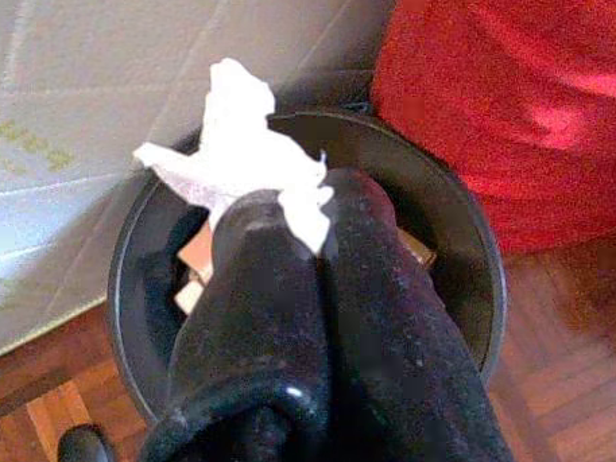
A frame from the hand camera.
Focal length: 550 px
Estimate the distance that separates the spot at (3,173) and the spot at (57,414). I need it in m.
0.44 m.

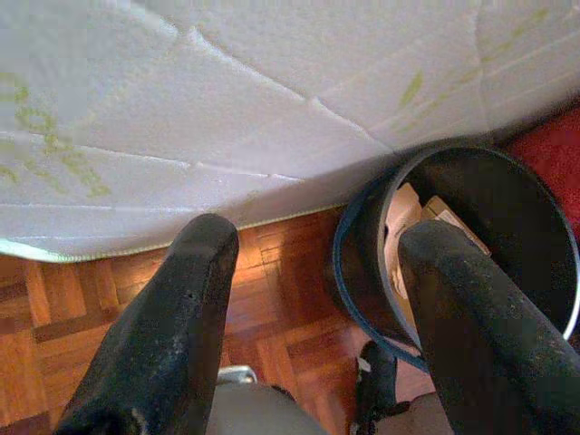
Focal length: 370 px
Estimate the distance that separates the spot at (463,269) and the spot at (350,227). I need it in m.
0.43 m.

